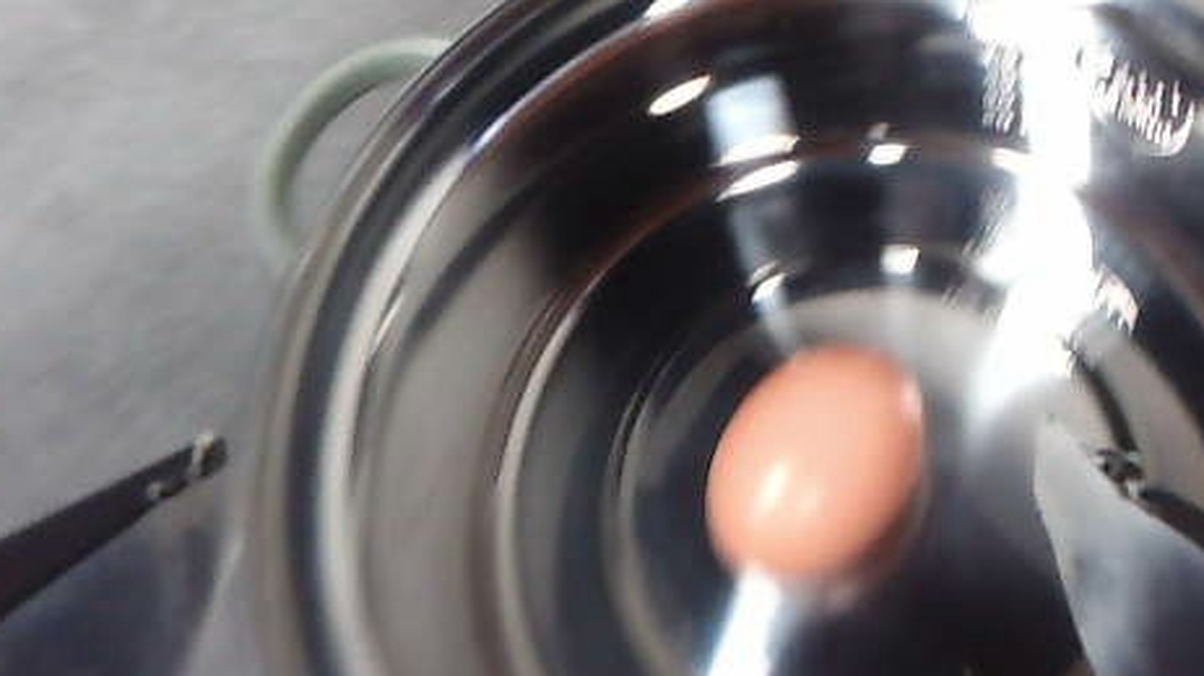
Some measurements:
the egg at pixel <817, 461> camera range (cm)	25.5
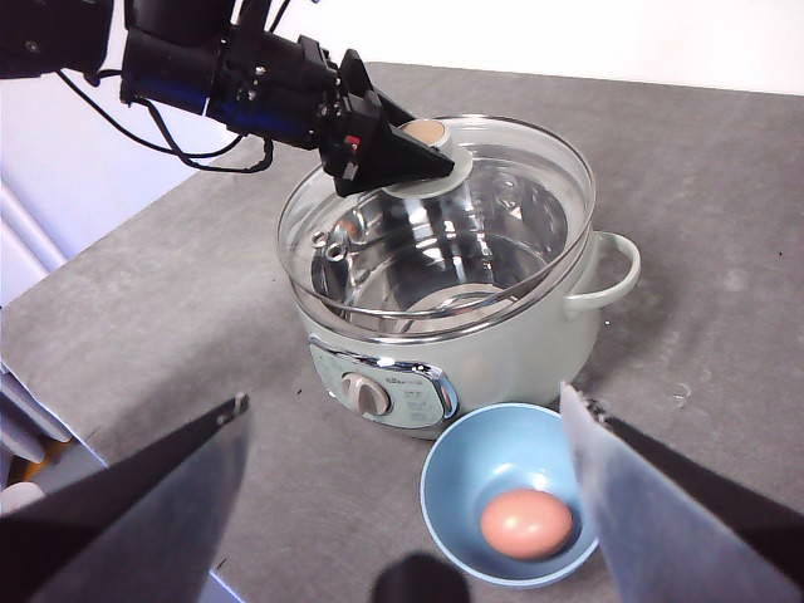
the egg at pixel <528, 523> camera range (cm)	35.9
